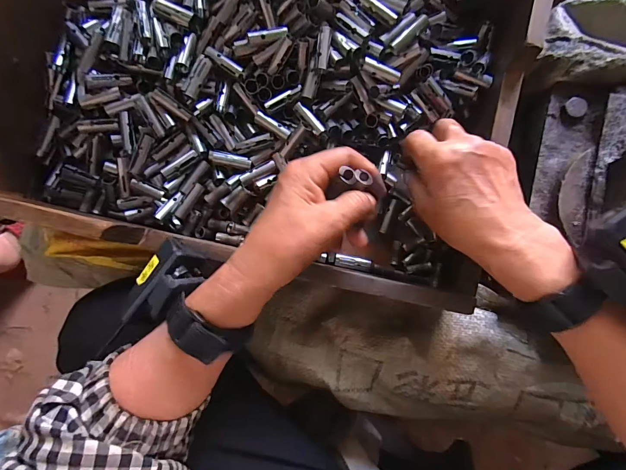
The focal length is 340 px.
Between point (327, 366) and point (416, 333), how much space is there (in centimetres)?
9.8

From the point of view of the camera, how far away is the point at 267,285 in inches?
9.31

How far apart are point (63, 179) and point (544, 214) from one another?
46.5cm

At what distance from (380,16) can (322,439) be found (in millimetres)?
482

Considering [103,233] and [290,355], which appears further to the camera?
[290,355]

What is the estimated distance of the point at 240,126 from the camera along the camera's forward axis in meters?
0.336

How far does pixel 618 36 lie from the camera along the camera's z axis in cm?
31.9

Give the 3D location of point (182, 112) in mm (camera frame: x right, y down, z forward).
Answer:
(-121, -114, 318)

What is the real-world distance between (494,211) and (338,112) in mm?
169

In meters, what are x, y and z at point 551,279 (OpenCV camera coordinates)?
(0.161, 0.030, 0.231)

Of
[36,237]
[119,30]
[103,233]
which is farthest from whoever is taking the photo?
[36,237]

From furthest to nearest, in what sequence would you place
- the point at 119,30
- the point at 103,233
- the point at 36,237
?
the point at 36,237 > the point at 119,30 > the point at 103,233

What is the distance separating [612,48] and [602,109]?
0.052 metres

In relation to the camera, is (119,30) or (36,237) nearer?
(119,30)

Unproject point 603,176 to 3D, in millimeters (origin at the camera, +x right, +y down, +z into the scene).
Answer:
(251, -50, 297)

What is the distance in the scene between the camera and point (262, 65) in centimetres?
32.1

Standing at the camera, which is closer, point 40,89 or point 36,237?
point 40,89

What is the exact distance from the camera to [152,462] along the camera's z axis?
244 millimetres

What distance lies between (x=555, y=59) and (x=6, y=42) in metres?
0.482

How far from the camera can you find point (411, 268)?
0.336 metres

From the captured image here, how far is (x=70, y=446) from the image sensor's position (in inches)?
8.80

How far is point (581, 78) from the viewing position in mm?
313

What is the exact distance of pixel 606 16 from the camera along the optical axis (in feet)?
1.035
